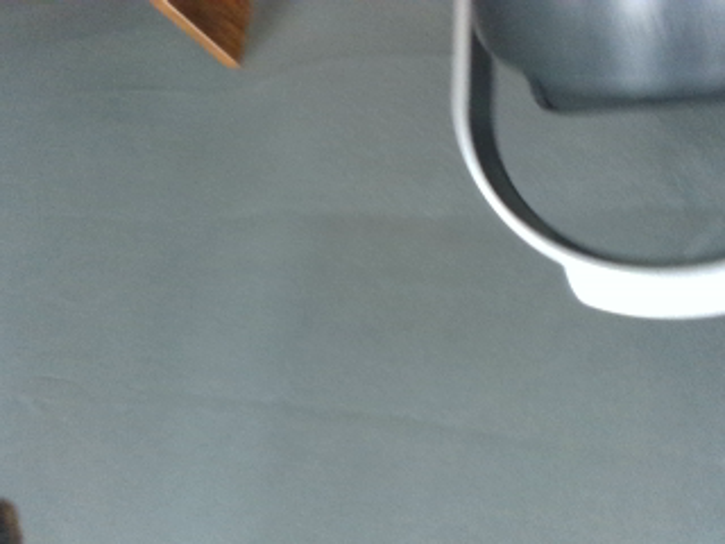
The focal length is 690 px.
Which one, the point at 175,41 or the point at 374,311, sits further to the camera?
the point at 175,41

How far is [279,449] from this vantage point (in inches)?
18.16

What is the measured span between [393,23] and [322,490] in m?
0.34

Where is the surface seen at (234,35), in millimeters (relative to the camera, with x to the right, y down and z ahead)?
(-121, -204, 604)

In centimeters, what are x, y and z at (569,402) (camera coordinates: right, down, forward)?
(11.3, 7.6, 40.4)

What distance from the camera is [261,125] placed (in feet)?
1.83

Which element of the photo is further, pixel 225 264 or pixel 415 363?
pixel 225 264

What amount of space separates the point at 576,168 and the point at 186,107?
1.109 ft

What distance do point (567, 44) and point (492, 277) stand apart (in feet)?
0.99

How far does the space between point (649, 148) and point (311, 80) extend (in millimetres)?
261

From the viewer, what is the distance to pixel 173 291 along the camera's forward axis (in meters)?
0.54

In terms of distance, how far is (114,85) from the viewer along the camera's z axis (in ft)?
2.10

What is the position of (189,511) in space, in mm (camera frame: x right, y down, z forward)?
(-125, 163, 473)

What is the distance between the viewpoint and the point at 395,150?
500mm

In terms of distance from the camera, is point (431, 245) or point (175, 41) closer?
point (431, 245)

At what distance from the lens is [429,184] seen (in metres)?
0.48

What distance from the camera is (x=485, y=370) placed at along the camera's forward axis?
43.2cm

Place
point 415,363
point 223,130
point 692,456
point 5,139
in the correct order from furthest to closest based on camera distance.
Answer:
point 5,139, point 223,130, point 415,363, point 692,456

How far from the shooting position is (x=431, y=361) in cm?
44.7

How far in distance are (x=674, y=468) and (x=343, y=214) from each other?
0.872 feet

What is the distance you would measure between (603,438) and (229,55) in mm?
427

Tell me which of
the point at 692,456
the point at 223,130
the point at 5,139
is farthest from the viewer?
the point at 5,139

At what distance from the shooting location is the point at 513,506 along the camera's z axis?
1.315 ft
